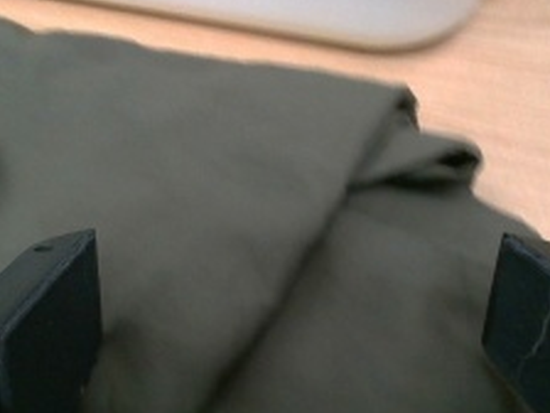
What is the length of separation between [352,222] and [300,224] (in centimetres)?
1.3

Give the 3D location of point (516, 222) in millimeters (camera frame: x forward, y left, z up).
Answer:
(113, -50, -3)

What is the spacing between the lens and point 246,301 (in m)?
0.093

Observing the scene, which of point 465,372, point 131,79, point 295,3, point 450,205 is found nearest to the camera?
point 465,372

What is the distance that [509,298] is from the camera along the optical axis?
0.089 meters

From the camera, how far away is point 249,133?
0.116 m

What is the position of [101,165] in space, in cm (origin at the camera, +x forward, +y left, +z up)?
(12.1, 4.0, 0.9)

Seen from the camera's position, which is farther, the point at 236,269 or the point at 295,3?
the point at 295,3

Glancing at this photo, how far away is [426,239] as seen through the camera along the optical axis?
10.6 centimetres

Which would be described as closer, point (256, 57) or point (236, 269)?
point (236, 269)

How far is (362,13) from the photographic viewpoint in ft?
0.551

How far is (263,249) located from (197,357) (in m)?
0.023

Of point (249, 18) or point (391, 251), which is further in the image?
point (249, 18)

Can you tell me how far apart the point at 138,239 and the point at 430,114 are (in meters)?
0.101

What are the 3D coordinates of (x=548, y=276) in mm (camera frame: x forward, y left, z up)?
(80, -40, -10)

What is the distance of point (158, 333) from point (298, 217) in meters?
0.033

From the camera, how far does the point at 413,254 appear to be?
0.102 meters

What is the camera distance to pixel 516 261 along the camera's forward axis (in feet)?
0.286

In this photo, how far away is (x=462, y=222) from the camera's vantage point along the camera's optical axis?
110 mm

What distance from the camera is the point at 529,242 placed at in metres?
0.090

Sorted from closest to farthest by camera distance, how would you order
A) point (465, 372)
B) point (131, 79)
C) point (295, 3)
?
point (465, 372), point (131, 79), point (295, 3)

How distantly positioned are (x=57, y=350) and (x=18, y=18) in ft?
0.547

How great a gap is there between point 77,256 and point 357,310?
0.049 meters
